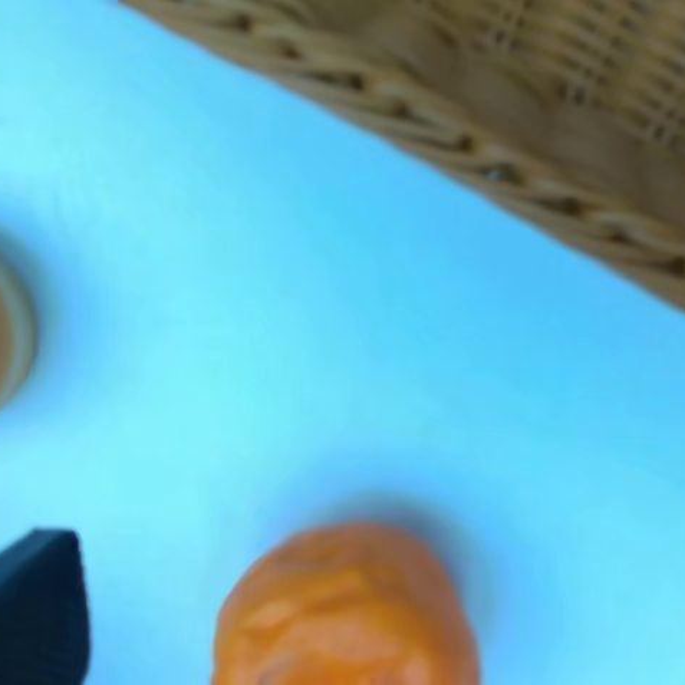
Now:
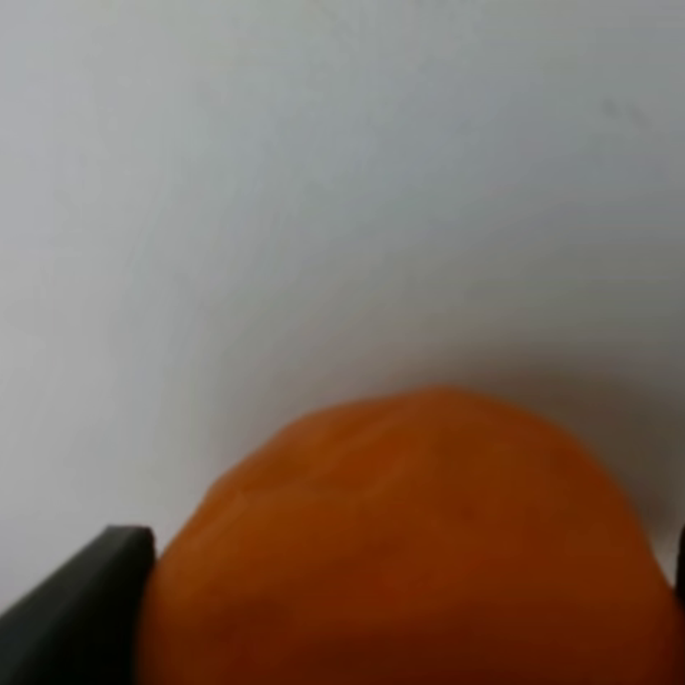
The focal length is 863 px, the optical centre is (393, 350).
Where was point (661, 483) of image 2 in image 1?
[463, 574]
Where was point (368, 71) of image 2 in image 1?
[323, 361]
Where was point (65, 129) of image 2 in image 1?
[167, 377]
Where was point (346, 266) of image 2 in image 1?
[305, 452]
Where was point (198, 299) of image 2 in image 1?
[226, 465]
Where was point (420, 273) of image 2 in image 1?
[343, 458]
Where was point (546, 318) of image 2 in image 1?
[406, 484]
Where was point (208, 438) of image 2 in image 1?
[222, 540]
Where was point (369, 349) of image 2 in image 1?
[314, 495]
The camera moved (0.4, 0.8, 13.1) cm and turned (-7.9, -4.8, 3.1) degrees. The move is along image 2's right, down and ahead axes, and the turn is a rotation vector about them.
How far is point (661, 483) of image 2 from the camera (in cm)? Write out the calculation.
Match in image 1: (463, 574)
Lens distortion: small
With the camera's turn undone = (463, 574) rotated by (7.9, 4.8, -3.1) degrees = (543, 446)
Parallax in x = 543 - 661 = -118 px
Pixels from centre = 543 - 393 = 150 px
Depth = (focal length * move right - pixels from centre * move ahead) / parallax = (863 * 0.4 - 150 * 13.1) / (-118) = (345.2 - 1965) / (-118) = -1619.8 / (-118) = 13.7 cm
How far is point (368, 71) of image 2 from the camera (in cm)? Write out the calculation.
Match in image 1: (323, 361)
Lens distortion: small
With the camera's turn undone = (323, 361) rotated by (7.9, 4.8, -3.1) degrees = (393, 243)
Parallax in y = 243 - 71 = 172 px
Pixels from centre = 243 - 350 = -107 px
Depth = (focal length * move down - pixels from centre * move ahead) / parallax = (863 * 0.8 - (-107) * 13.1) / 172 = (690.4 - (-1401.7)) / 172 = 2092.1 / 172 = 12.2 cm
